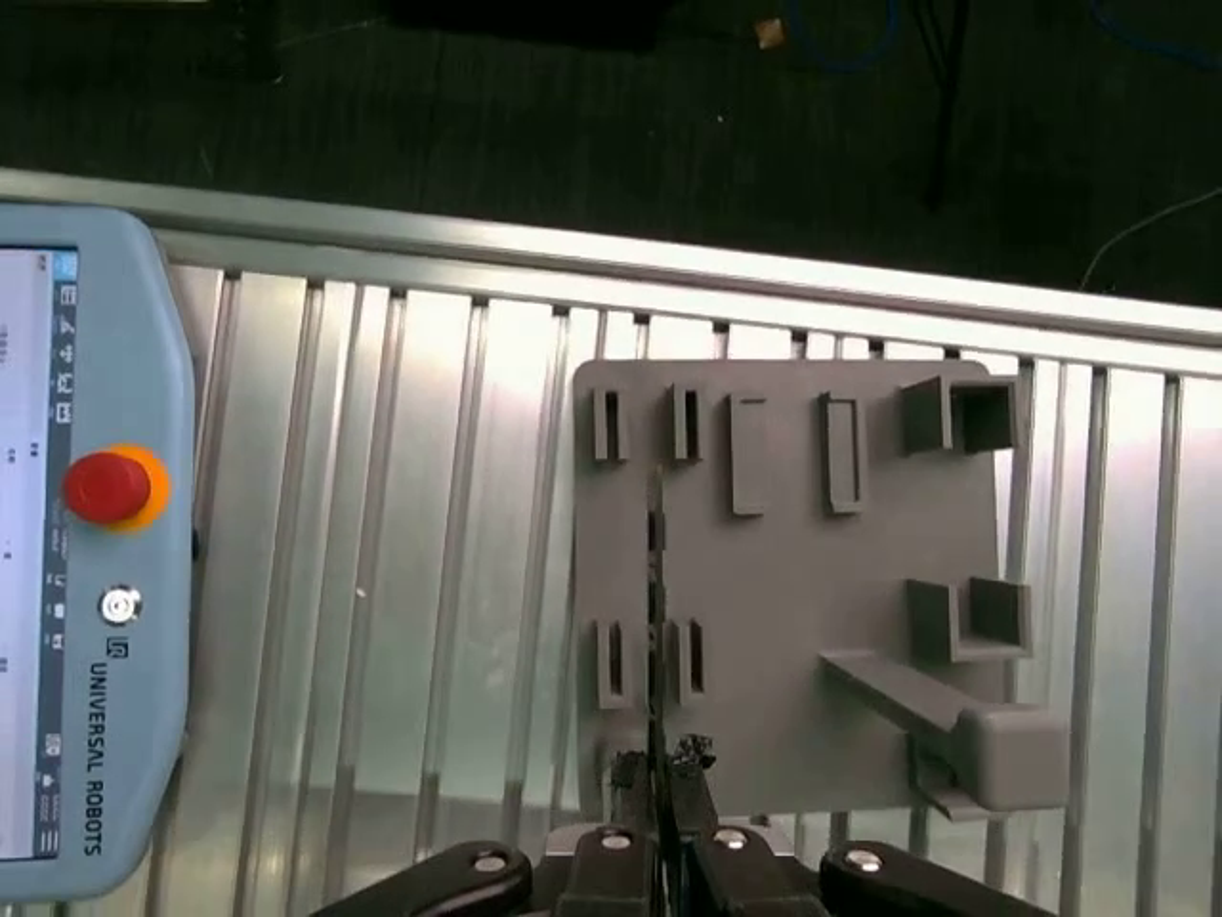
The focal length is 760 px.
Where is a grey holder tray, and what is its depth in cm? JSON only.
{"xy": [842, 631], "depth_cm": 36.4}
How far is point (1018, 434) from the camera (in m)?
0.34
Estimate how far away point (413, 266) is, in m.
0.36
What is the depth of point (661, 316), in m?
0.37
